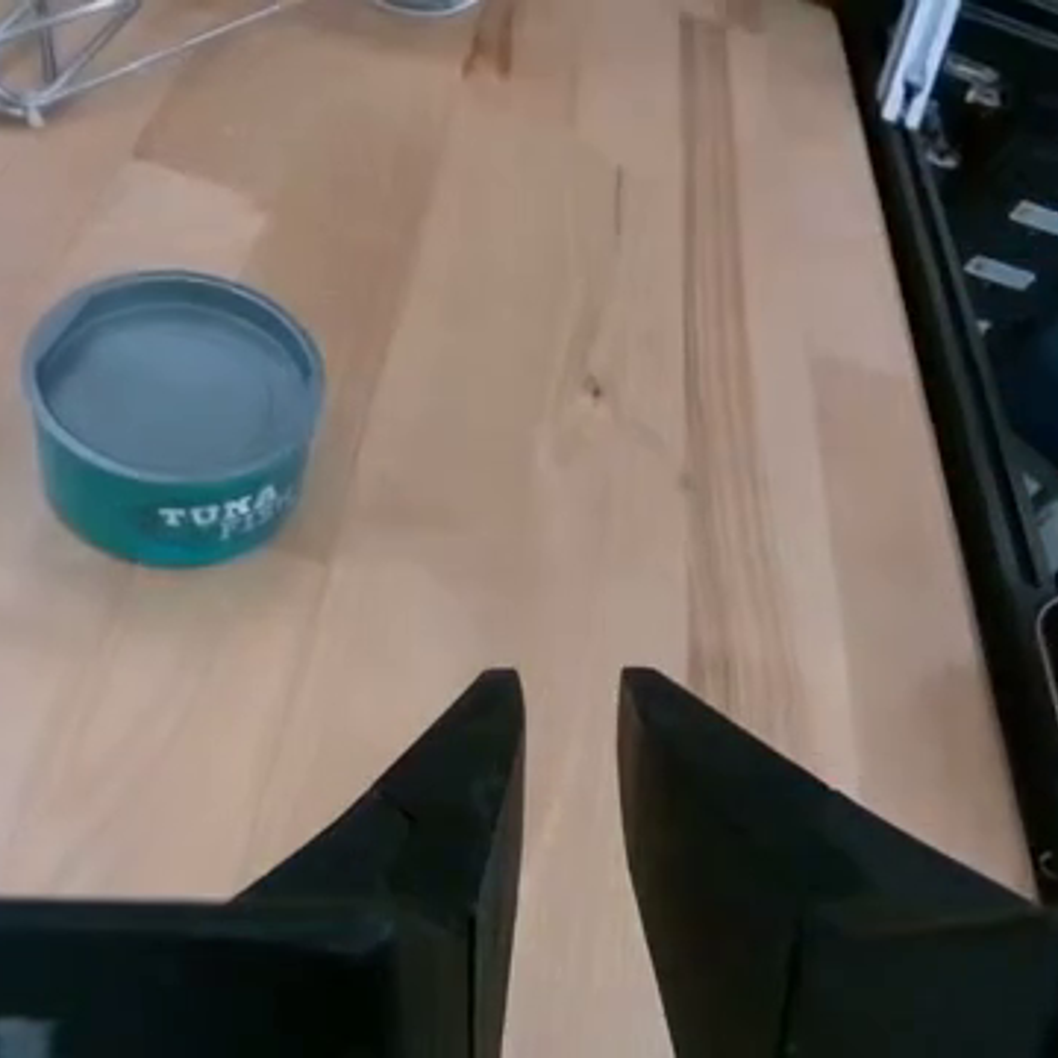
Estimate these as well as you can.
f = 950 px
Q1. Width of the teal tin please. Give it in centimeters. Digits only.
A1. 5.9

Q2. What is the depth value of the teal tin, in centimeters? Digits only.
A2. 22.1

